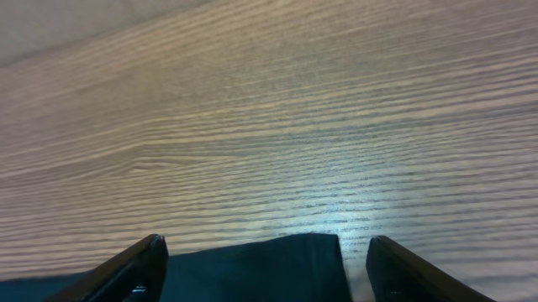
<question>Still short of the dark cloth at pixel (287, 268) after the jaws advance 2cm straight ahead? Answer yes or no.</question>
<answer>Yes</answer>
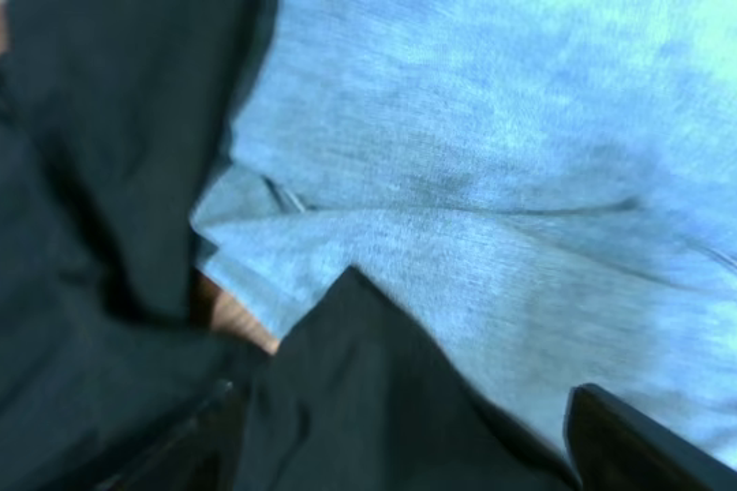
<question>Still short of the jeans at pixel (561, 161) after the jaws advance 9cm straight ahead? Answer yes or no.</question>
<answer>Yes</answer>
